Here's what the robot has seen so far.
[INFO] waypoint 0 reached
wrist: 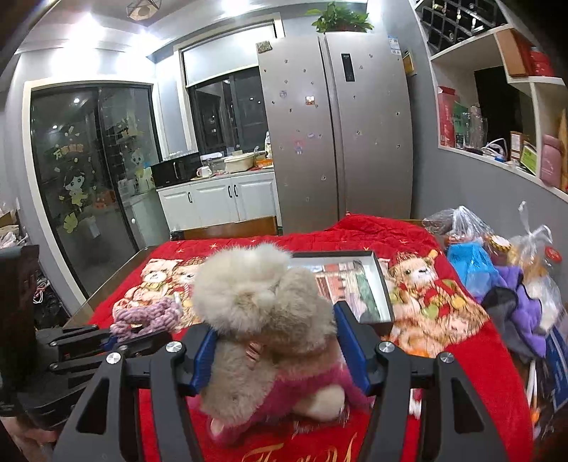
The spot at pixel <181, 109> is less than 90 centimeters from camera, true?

nope

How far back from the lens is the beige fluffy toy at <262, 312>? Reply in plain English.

From the lens, the beige fluffy toy at <262, 312> is about 9.4 centimeters away.

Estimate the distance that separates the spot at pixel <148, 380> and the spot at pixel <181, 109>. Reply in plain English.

The direct distance between the spot at pixel <148, 380> and the spot at pixel <181, 109> works out to 257.0 centimeters.

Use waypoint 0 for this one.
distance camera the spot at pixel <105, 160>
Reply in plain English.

The camera depth at the spot at pixel <105, 160> is 136.4 centimeters.

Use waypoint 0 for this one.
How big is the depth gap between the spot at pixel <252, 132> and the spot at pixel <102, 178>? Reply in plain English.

With the spot at pixel <102, 178> set to zero depth, the spot at pixel <252, 132> sits at 64.1 centimeters.

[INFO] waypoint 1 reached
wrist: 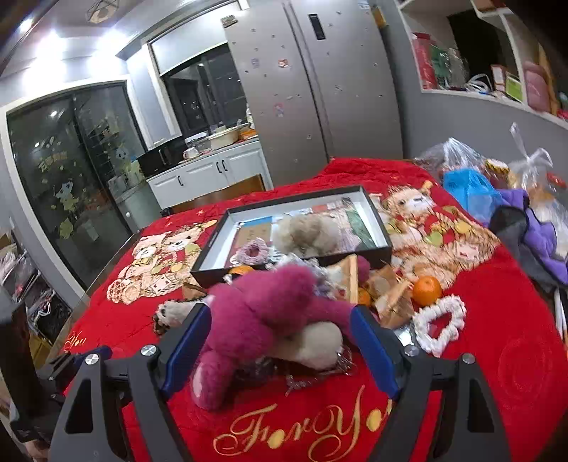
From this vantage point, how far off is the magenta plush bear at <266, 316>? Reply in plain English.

The camera sees the magenta plush bear at <266, 316> at a depth of 14.2 centimeters.

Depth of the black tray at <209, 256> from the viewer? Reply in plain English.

Judging by eye, the black tray at <209, 256> is 39.8 centimeters from the camera.

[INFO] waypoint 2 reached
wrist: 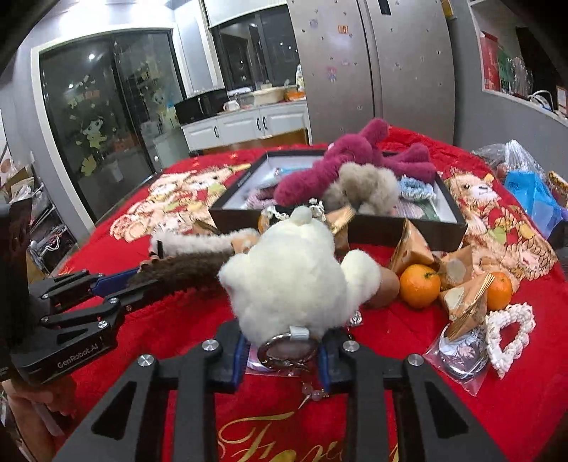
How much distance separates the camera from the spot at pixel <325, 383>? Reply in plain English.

The image puts the spot at pixel <325, 383> at a depth of 6.7 centimeters.

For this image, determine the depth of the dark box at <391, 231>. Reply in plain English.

The camera sees the dark box at <391, 231> at a depth of 20.4 centimeters.

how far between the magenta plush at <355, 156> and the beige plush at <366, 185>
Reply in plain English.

The segment joining the magenta plush at <355, 156> and the beige plush at <366, 185> has a length of 5.5 centimeters.

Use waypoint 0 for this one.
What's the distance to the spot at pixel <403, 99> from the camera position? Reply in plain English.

The spot at pixel <403, 99> has a depth from the camera of 92.1 centimeters.

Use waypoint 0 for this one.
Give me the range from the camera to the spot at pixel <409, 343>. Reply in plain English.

From the lens, the spot at pixel <409, 343> is about 27.7 centimeters away.

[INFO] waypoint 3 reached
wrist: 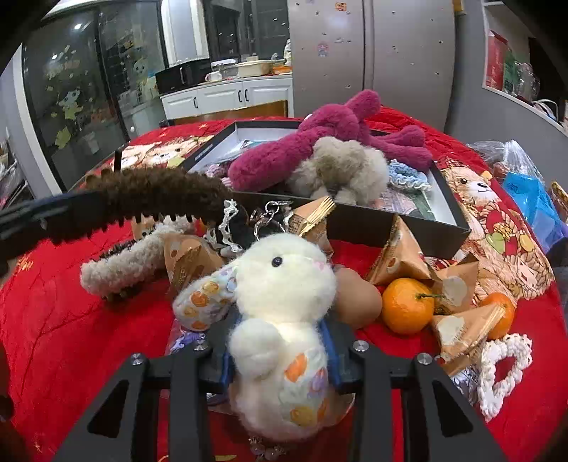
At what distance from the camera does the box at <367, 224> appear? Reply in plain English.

Measured from the camera, the box at <367, 224> is 16.2 centimeters away.

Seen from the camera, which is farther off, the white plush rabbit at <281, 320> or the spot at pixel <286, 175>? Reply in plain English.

From the camera's viewpoint, the farther of the white plush rabbit at <281, 320> and the spot at pixel <286, 175> is the spot at pixel <286, 175>.

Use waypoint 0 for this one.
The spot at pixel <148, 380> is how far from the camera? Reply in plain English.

The estimated depth of the spot at pixel <148, 380> from the camera is 6.1 centimeters.

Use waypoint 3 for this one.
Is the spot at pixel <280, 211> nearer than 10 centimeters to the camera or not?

nope

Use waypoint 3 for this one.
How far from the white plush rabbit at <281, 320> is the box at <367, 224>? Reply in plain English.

A string stretched from the box at <367, 224> to the white plush rabbit at <281, 320> would measure 11.1 centimeters.

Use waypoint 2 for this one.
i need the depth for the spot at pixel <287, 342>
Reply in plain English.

In camera coordinates, the spot at pixel <287, 342> has a depth of 7.2 centimeters.

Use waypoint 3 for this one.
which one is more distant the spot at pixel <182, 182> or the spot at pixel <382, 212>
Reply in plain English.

Out of the spot at pixel <182, 182> and the spot at pixel <382, 212>, the one further from the camera is the spot at pixel <382, 212>.

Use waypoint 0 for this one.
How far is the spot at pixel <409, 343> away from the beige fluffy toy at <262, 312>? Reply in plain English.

The segment joining the spot at pixel <409, 343> and the beige fluffy toy at <262, 312> has a length of 30.8 centimeters.

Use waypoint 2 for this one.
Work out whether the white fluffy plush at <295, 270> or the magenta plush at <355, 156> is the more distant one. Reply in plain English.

As for the white fluffy plush at <295, 270> and the magenta plush at <355, 156>, the farther away is the magenta plush.

